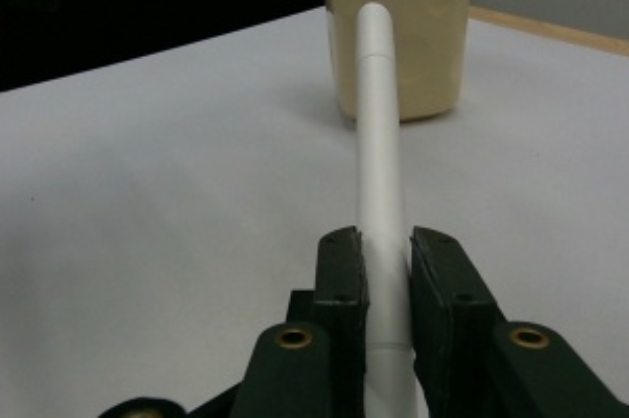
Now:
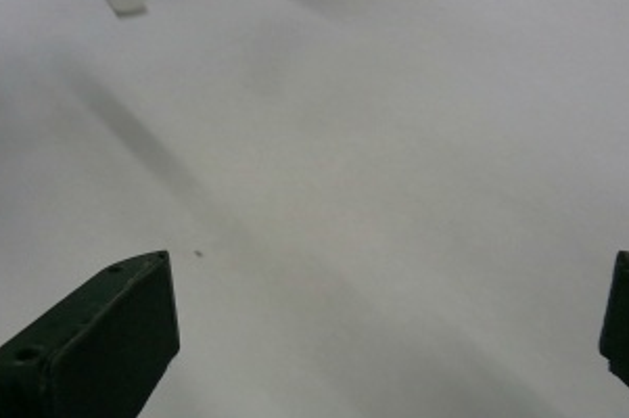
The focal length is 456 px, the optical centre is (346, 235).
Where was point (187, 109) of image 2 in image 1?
[247, 261]
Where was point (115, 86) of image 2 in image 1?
[178, 228]
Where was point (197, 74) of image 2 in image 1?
[260, 223]
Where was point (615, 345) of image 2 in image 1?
on the gripper
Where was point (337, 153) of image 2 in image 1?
hidden
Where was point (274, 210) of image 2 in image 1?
hidden
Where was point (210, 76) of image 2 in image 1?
[273, 226]
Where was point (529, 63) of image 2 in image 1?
[606, 245]
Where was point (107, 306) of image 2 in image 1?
on the gripper
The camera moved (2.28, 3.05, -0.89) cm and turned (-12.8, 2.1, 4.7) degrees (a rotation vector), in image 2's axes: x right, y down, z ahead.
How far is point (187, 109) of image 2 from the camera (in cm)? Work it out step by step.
In image 1: (247, 261)
Lens distortion: small
Without the rotation = (247, 261) rotated by (12.8, -2.1, -4.7) degrees = (226, 167)
Disparity in y = 167 - 109 = 58 px
Pixels from centre = 167 - 235 = -68 px
Depth = (focal length · move down - pixels from centre · move ahead) / disparity = (456 · 3.05 - (-68) · (-0.89)) / 58 = (1390.8 - 60.52) / 58 = 1330.28 / 58 = 22.9 cm
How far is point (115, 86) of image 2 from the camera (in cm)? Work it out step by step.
In image 1: (178, 228)
Lens distortion: small
Without the rotation = (178, 228) rotated by (12.8, -2.1, -4.7) degrees = (150, 139)
Disparity in y = 139 - 86 = 53 px
Pixels from centre = 139 - 235 = -96 px
Depth = (focal length · move down - pixels from centre · move ahead) / disparity = (456 · 3.05 - (-96) · (-0.89)) / 53 = (1390.8 - 85.44) / 53 = 1305.36 / 53 = 24.6 cm
